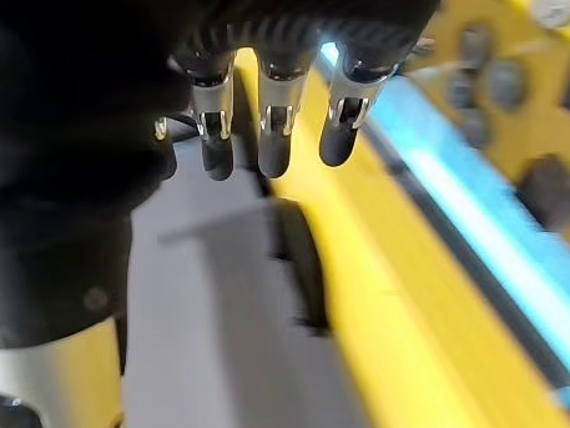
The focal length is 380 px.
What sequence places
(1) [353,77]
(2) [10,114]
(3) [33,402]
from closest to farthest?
(2) [10,114] → (3) [33,402] → (1) [353,77]

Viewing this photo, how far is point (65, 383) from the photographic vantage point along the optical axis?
0.217 feet

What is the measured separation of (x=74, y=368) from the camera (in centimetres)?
6.6

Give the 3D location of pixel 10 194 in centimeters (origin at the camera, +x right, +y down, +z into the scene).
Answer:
(-3.8, -0.3, 4.9)

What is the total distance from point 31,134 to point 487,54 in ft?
2.553

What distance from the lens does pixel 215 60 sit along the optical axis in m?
0.112

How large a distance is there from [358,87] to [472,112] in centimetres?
70.0

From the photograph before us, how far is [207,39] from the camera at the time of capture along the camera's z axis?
7.6 centimetres

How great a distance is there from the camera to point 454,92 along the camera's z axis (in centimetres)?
78.2

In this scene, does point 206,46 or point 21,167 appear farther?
point 206,46

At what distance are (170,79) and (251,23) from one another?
2.6cm

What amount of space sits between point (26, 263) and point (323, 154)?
0.481 feet

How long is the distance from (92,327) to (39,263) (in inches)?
0.68

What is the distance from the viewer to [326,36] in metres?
0.083

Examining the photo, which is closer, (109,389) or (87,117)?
(87,117)

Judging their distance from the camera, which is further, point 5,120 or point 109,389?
point 109,389

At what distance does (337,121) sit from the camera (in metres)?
0.159

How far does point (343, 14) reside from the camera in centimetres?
7.8

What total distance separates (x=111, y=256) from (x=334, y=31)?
0.064 metres

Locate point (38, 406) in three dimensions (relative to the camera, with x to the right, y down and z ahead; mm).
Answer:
(-47, 37, 66)

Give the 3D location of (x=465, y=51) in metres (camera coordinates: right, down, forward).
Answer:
(0.319, -0.288, 0.729)

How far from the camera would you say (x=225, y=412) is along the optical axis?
35.08 inches

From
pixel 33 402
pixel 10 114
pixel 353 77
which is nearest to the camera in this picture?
pixel 10 114
